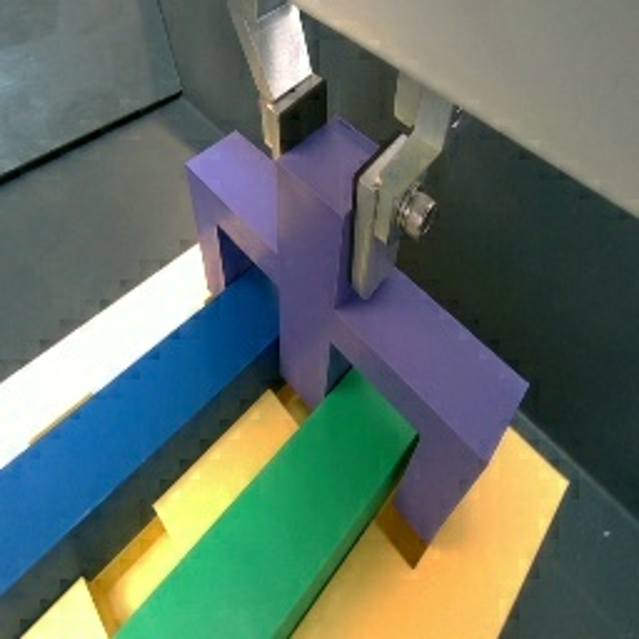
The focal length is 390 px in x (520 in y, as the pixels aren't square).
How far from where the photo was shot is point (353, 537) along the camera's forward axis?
16.1 cm

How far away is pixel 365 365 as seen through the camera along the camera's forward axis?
0.464ft

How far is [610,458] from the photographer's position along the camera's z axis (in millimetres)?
237

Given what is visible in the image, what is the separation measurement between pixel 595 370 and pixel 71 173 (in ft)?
1.49

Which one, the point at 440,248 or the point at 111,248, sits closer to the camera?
the point at 440,248

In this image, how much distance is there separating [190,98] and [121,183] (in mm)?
128

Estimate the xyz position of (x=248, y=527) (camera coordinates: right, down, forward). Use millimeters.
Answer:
(-24, 59, 147)

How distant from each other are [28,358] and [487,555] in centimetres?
30.4

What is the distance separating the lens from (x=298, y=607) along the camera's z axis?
0.14 m

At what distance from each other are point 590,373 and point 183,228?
12.51 inches

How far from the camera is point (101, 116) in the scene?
1.349ft

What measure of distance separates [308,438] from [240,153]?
103 mm

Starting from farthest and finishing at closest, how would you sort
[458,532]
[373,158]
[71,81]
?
[71,81]
[458,532]
[373,158]

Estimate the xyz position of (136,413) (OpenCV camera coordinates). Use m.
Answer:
(-0.077, 0.031, 0.170)

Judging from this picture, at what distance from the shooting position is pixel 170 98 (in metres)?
0.46

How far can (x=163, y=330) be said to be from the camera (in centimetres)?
22.5

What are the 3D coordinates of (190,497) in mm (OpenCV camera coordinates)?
(-56, 62, 178)

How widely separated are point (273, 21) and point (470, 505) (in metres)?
0.17

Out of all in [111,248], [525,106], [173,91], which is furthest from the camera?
[173,91]

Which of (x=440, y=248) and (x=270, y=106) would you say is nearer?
(x=270, y=106)

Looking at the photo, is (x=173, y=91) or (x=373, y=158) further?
(x=173, y=91)

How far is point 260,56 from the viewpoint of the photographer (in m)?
0.12

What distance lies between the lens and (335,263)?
0.13 meters
